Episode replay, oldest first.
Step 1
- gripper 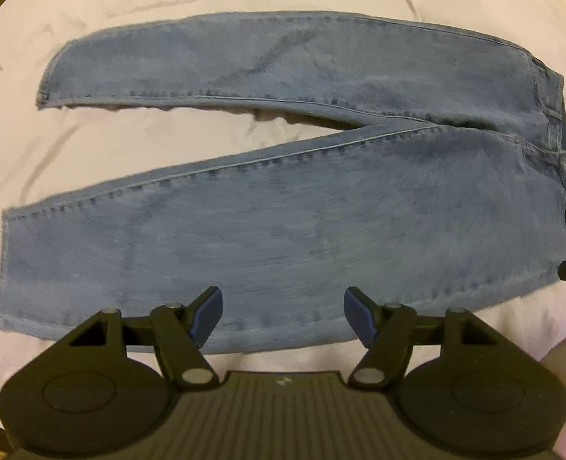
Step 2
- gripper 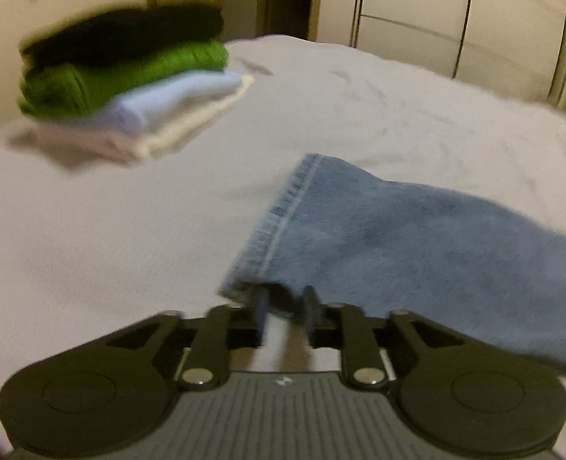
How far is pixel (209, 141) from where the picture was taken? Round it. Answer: Estimated at 35 centimeters.
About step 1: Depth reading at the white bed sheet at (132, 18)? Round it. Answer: Maybe 38 centimeters.
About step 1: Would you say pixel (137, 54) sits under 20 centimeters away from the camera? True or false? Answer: False.
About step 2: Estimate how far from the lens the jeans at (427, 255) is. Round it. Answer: 22 centimeters, roughly.
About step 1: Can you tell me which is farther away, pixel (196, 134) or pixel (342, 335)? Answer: Pixel (196, 134) is more distant.
